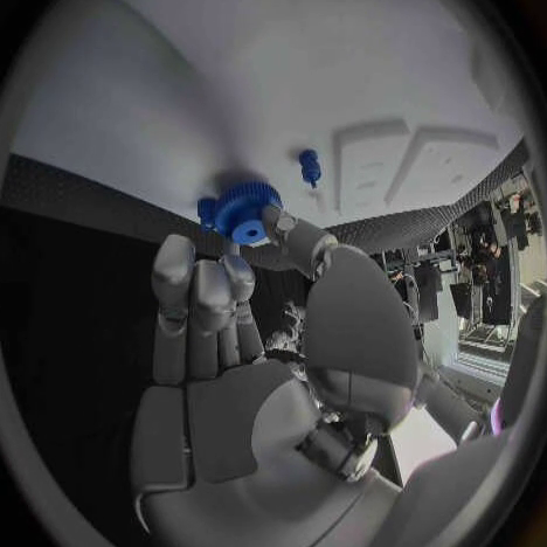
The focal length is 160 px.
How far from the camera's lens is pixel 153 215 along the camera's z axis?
14.1 cm

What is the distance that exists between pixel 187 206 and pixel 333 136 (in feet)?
0.46

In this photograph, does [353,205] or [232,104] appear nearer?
[232,104]

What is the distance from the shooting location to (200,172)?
0.335ft

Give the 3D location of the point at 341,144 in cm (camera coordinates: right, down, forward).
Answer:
(4.5, -6.6, 8.4)

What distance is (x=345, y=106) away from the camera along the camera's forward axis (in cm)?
6.4

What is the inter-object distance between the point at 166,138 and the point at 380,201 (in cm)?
21.6

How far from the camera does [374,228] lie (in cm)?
27.6

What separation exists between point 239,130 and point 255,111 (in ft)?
0.05

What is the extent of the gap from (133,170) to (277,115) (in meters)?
0.10

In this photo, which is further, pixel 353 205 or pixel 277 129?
pixel 353 205

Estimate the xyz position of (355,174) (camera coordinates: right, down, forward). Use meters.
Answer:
(0.068, -0.065, 0.111)

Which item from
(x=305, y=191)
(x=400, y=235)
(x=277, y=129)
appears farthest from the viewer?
(x=400, y=235)

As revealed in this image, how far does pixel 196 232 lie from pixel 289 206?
0.435 feet

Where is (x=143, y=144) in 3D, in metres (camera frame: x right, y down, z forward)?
(-0.078, -0.063, 0.063)

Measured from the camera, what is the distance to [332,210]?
0.19 m

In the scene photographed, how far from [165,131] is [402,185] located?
205mm

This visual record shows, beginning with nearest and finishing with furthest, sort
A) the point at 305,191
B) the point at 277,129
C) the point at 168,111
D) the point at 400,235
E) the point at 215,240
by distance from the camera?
the point at 168,111
the point at 277,129
the point at 305,191
the point at 215,240
the point at 400,235

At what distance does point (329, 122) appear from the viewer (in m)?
0.07

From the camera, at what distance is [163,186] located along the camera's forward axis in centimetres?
10.3

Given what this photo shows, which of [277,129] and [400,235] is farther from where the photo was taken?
[400,235]

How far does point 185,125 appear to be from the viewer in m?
0.06

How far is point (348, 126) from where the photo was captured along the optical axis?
0.08m
